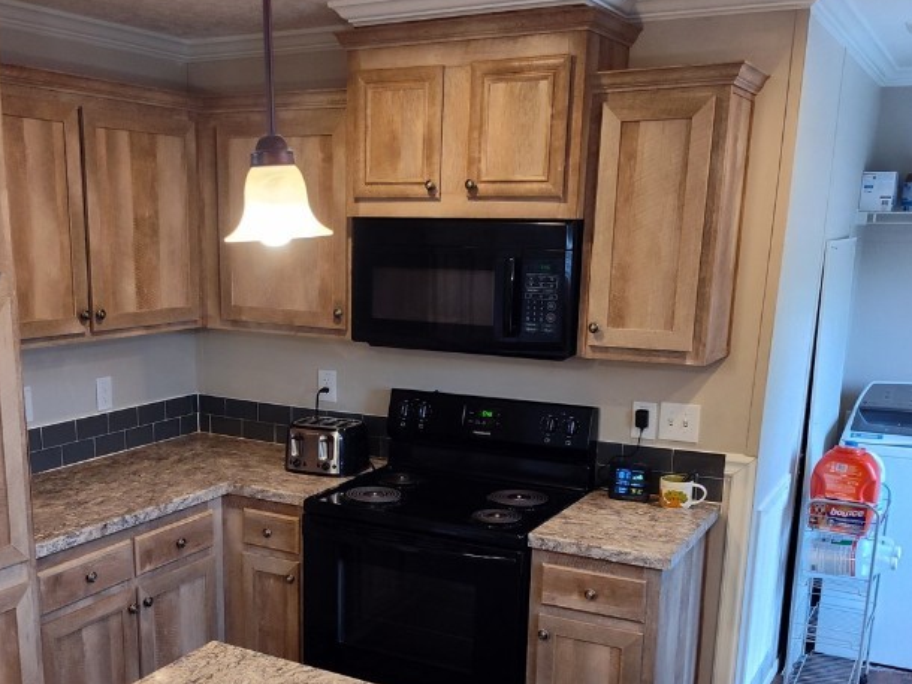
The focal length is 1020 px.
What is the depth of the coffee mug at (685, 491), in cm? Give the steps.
Edges: (658, 491), (707, 491)
True size: about 15.4 cm
Size in the image = 707 - 658 = 49 px
Distance = focal length * true size / size in the image = 1020 * 15.4 / 49 = 320.6 cm
